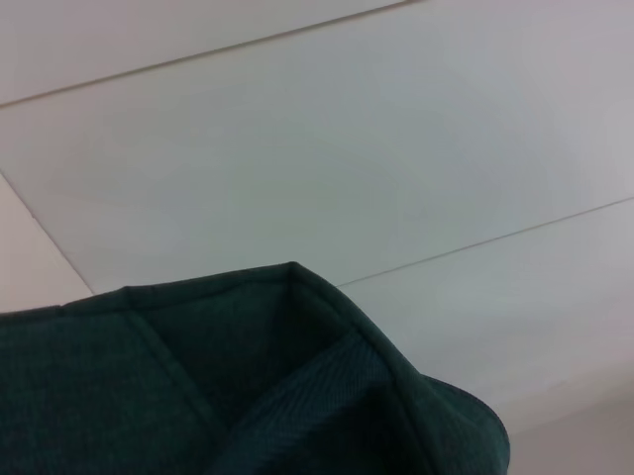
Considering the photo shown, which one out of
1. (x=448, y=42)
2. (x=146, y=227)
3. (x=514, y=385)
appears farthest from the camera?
(x=514, y=385)

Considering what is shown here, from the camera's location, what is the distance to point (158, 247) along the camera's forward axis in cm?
59.2

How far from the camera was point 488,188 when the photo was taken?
0.64 meters

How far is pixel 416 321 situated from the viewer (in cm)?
84.4

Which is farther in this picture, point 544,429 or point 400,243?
point 544,429

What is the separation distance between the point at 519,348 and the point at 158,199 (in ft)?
2.34

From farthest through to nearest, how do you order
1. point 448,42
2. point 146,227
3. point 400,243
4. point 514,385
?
point 514,385 > point 400,243 > point 146,227 > point 448,42

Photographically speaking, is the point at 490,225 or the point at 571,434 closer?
the point at 490,225

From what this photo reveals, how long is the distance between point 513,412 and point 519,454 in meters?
0.13

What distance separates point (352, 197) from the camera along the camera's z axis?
59.8cm

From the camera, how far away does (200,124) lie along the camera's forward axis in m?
0.48

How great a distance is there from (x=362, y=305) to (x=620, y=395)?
916 mm

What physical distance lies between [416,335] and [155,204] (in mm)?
481

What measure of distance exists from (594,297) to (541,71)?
20.14 inches

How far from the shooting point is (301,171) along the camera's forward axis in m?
0.55

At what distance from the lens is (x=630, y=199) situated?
2.379ft

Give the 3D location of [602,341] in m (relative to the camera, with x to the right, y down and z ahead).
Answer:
(0.516, 0.181, 1.077)

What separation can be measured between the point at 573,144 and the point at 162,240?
421 mm

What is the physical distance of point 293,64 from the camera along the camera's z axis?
1.508 ft

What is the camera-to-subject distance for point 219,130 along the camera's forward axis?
0.49m

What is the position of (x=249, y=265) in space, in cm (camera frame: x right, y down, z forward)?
(-6.6, 2.8, 65.1)

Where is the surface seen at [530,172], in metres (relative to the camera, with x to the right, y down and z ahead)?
(0.230, -0.070, 0.636)

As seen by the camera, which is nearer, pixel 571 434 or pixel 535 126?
pixel 535 126
